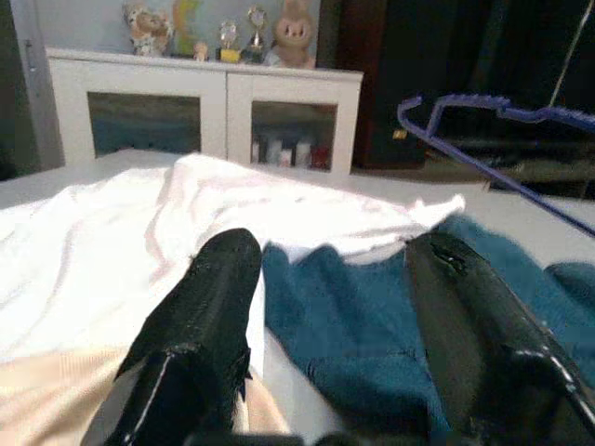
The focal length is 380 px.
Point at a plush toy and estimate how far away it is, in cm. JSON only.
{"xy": [152, 32], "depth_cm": 107.6}
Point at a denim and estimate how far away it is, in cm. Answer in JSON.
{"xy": [341, 318], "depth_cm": 24.5}
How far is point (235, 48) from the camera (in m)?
1.17
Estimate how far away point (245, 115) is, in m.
0.95
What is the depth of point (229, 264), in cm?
8.1
